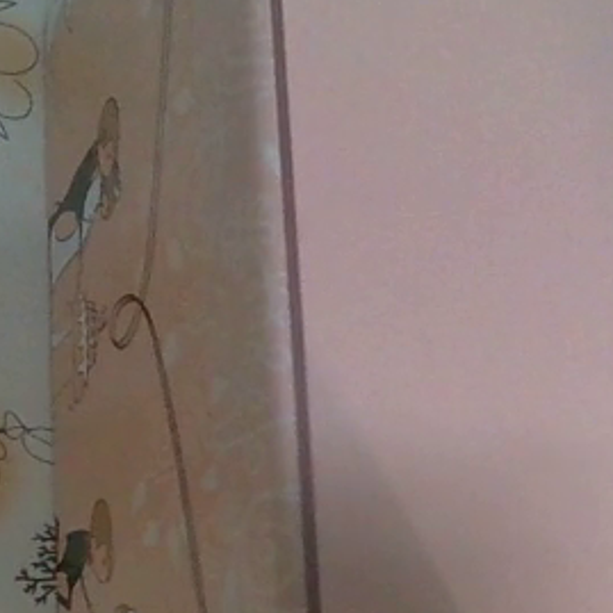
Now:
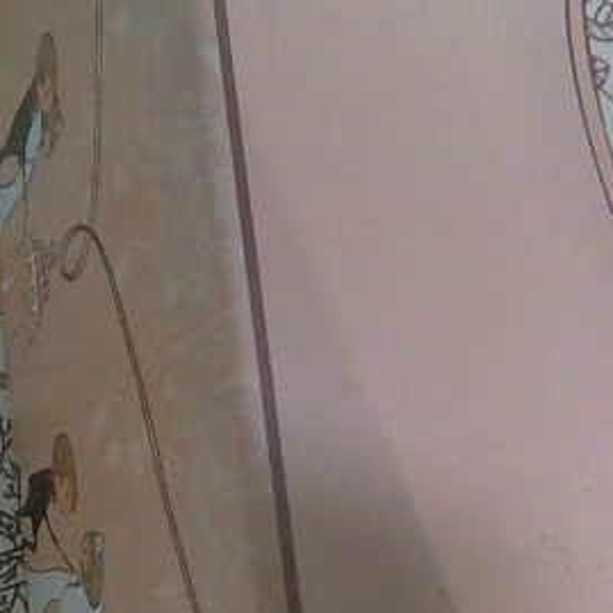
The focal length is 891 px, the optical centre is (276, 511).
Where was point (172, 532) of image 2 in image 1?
moved
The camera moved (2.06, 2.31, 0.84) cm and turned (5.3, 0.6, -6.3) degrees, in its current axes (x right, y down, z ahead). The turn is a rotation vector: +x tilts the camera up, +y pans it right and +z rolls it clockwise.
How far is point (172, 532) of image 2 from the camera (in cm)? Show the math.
Match in image 1: it moved, so can't triangulate
Depth by eye ≈ 10.1 cm
